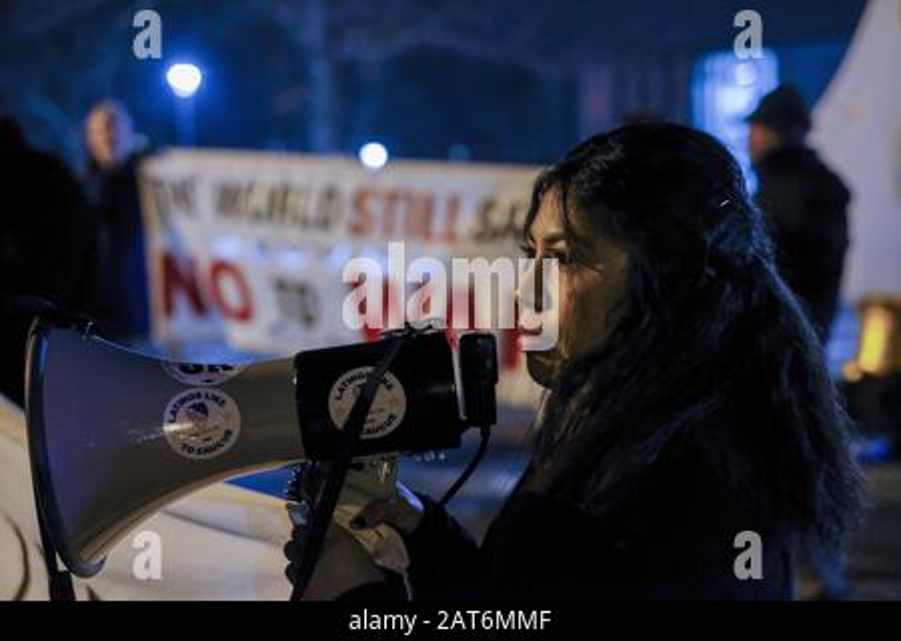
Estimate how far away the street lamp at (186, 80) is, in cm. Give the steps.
Edges: (165, 79), (202, 79)
Real size ~ 17.9 cm
Apparent size = 202 - 165 = 37 px
Focal length ~ 1460 px
Depth = focal length * real size / apparent size = 1460 * 17.9 / 37 = 706.3 cm
